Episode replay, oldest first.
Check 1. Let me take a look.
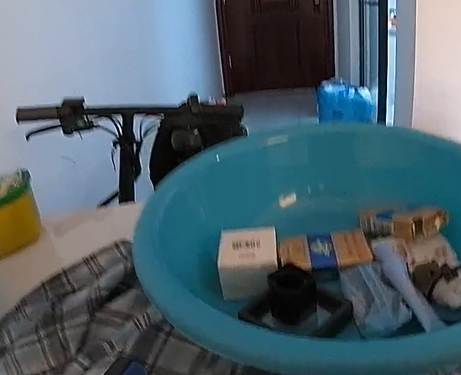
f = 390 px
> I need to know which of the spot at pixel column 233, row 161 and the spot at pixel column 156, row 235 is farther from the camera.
spot at pixel column 233, row 161
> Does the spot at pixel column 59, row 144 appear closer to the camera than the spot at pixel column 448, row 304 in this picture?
No.
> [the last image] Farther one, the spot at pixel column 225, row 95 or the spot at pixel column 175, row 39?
spot at pixel column 225, row 95
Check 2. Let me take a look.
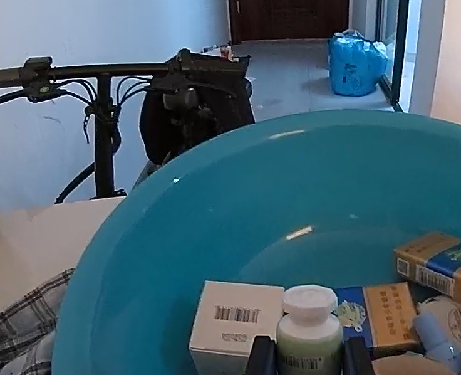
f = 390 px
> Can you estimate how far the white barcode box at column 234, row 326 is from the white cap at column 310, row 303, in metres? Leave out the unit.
0.11
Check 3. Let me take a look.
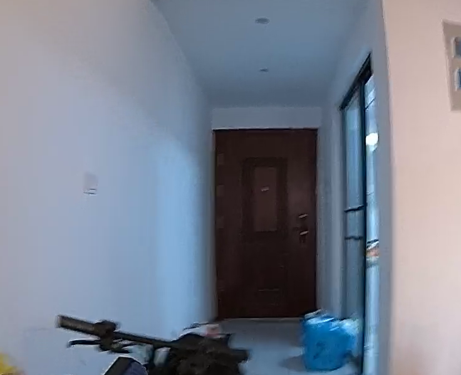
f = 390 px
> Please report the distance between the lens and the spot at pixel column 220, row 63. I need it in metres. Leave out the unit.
3.25
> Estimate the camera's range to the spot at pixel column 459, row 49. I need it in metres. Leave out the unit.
1.62
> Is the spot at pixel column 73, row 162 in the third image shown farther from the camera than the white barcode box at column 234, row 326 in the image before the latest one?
Yes.
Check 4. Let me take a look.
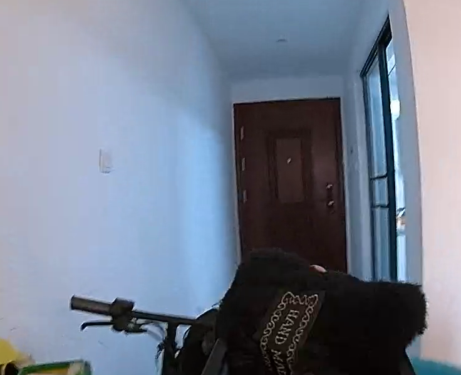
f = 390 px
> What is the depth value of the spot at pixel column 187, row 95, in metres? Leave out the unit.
2.64
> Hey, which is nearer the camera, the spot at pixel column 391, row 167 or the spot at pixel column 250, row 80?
spot at pixel column 391, row 167
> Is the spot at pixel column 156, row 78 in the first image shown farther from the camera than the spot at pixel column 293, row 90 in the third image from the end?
No.
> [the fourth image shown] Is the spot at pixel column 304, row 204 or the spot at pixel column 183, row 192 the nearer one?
spot at pixel column 183, row 192
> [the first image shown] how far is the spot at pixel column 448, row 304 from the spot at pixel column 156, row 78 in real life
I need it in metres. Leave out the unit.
2.15
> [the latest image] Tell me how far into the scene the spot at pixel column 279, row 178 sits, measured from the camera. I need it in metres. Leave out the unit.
4.33
